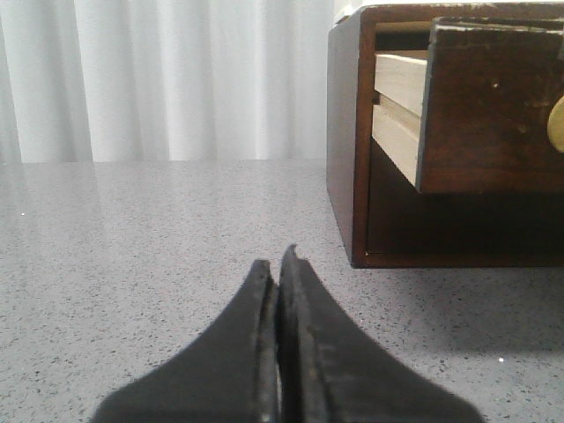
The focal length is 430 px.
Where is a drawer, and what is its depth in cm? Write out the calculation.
Position in the image: (469, 121)
Endpoints: (467, 18), (467, 192)
Span in the image = 192 - 18 = 174 px
Real span ~ 7.8 cm
Distance from the camera = focal length * real span / span in the image = 430 * 7.8 / 174 = 19.3 cm
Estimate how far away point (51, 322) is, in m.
0.30
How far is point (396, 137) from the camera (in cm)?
26.3
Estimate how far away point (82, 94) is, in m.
0.76
